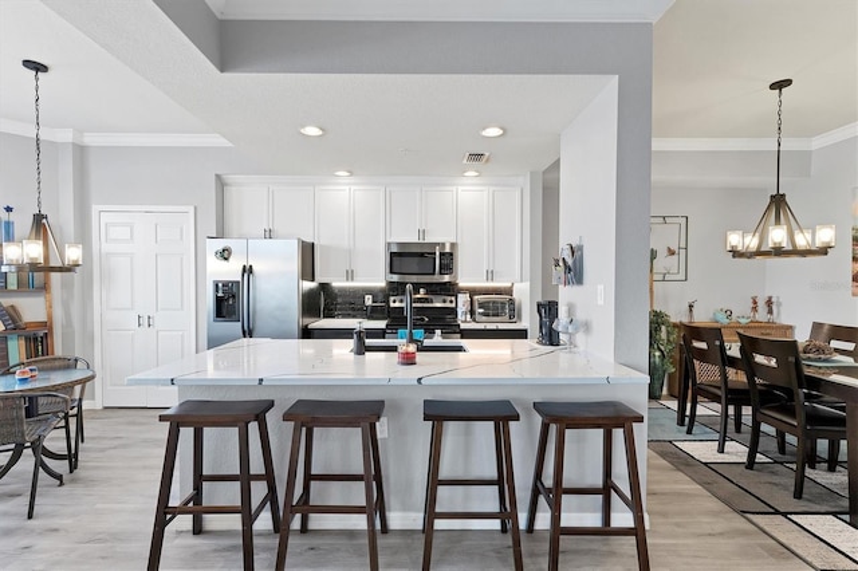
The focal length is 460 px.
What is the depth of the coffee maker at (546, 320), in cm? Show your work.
Edge pixels: (547, 300), (549, 345)
Real size ≈ 29.8 cm
Apparent size = √((549 − 547)² + (345 − 300)²) = 45 px
Distance = focal length × real size / apparent size = 460 × 29.8 / 45 = 304.6 cm
